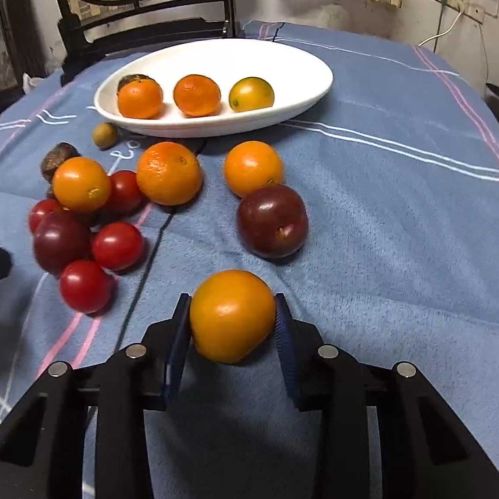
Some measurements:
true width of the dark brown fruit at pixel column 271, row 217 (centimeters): 3
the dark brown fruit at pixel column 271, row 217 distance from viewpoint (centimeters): 13
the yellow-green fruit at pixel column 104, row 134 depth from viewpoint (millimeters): 215
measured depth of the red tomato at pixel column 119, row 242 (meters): 0.14
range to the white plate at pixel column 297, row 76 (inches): 10
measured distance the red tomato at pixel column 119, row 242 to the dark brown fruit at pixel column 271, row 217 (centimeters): 8
